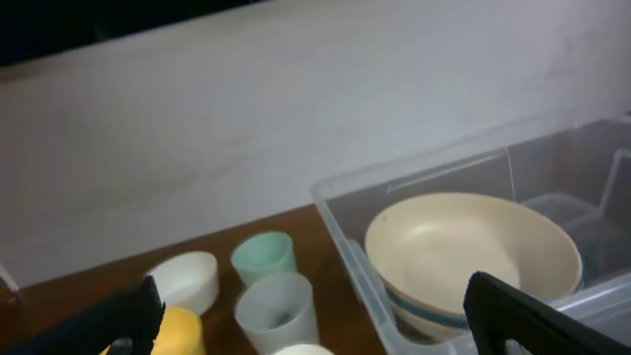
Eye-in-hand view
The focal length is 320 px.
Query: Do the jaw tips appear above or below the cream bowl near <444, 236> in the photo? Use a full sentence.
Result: The jaw tips appear below the cream bowl near <444, 236> in the photo.
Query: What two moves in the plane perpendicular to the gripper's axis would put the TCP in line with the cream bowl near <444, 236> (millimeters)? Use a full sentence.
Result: Aligning the claw with the cream bowl near <444, 236> in the gripper's frame takes 167 millimetres right and 179 millimetres down.
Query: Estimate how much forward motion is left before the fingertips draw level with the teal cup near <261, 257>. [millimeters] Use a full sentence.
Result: The along-axis distance from the fingertips to the teal cup near <261, 257> works out to 266 millimetres.
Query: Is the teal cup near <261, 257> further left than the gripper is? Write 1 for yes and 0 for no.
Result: 1
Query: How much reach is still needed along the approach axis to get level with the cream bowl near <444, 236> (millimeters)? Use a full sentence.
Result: The axial distance from the jaws to the cream bowl near <444, 236> is 271 millimetres.
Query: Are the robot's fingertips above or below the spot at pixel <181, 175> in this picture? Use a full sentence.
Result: In the picture, the robot's fingertips are below the spot at pixel <181, 175>.
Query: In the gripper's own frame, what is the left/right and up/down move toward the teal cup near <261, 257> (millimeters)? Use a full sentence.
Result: The sideways and vertical offset from the gripper's axis to the teal cup near <261, 257> is 73 millimetres left and 211 millimetres down.
